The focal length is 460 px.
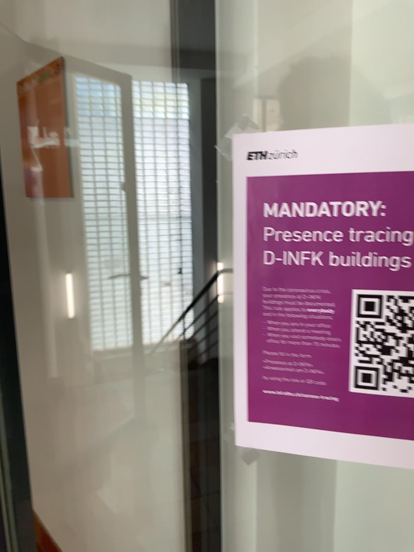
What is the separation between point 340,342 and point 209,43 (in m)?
0.64

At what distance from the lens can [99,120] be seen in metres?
1.29

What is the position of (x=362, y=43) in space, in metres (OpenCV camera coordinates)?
(0.31, -0.45, 0.93)

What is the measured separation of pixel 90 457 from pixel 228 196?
1.17m

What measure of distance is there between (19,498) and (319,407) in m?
0.42

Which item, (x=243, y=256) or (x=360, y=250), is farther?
(x=243, y=256)

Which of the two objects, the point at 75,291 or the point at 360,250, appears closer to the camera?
the point at 360,250

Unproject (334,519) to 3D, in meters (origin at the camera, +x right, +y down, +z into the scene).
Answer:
(0.30, 0.59, 1.10)

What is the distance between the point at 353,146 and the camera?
38 cm

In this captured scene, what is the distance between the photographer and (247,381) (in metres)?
0.45

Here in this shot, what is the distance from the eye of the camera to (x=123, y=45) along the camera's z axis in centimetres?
113

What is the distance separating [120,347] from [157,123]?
2.12ft

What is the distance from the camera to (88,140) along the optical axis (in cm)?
135

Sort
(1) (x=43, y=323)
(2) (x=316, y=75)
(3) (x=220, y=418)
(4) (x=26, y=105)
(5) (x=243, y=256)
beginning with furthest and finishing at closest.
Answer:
(1) (x=43, y=323)
(4) (x=26, y=105)
(3) (x=220, y=418)
(2) (x=316, y=75)
(5) (x=243, y=256)

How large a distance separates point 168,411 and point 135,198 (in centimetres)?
55

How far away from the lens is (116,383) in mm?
1399

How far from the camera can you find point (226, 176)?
88cm

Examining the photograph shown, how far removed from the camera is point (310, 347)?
42 centimetres

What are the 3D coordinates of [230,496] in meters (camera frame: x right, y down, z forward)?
(0.05, 0.48, 0.98)

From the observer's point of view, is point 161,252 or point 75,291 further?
point 75,291

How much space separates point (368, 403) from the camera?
415 millimetres

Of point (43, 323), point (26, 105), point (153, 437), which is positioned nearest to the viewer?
point (153, 437)

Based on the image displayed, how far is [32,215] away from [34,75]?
1.70 ft
